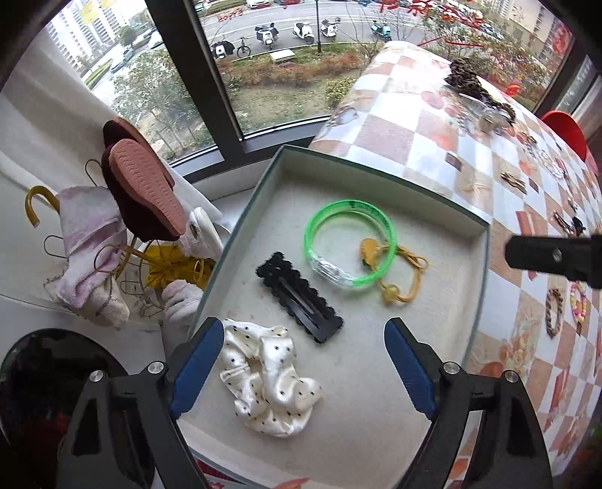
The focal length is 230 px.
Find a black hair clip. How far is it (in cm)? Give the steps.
Position in the image: (299, 297)
Edge pixels: (265, 262), (333, 336)
Apparent span = √((333 - 265)² + (336 - 262)²) = 100 px
Actual span ≈ 8.2 cm
Distance = focal length × actual span / apparent span = 230 × 8.2 / 100 = 18.9 cm
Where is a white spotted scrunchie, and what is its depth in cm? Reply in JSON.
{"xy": [269, 380], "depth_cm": 13.0}
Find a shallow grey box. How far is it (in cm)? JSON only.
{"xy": [432, 326], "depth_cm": 17.5}
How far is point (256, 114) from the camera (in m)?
0.88
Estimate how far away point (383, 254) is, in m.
0.19
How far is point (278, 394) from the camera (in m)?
0.13
